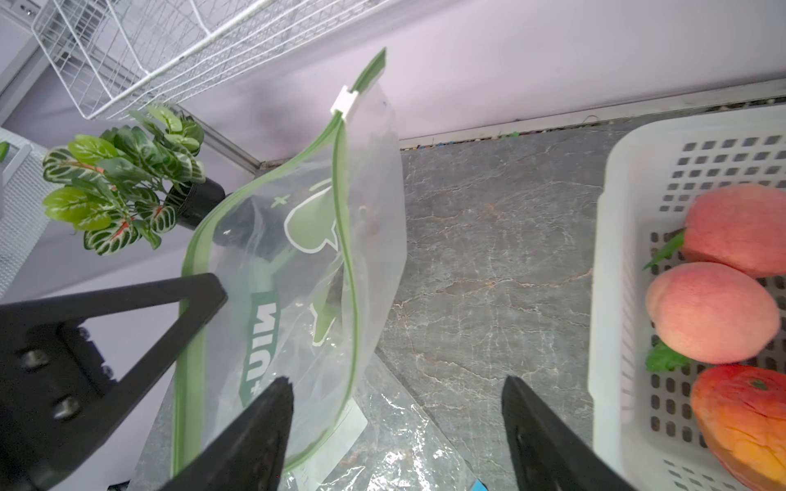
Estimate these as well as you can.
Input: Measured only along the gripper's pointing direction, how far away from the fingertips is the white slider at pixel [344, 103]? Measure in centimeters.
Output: 7.6 cm
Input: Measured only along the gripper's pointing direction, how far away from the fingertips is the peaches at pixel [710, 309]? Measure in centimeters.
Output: 8.9 cm
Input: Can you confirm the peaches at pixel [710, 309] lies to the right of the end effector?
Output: yes
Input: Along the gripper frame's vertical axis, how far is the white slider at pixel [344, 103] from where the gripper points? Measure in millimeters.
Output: up 83 mm
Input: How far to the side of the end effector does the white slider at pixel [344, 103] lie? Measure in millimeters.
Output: left 24 mm
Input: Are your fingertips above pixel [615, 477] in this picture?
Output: yes
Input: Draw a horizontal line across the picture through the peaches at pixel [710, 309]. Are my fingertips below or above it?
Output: below
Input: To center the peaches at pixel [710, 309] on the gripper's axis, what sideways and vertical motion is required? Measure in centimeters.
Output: right 21.8 cm, down 3.9 cm
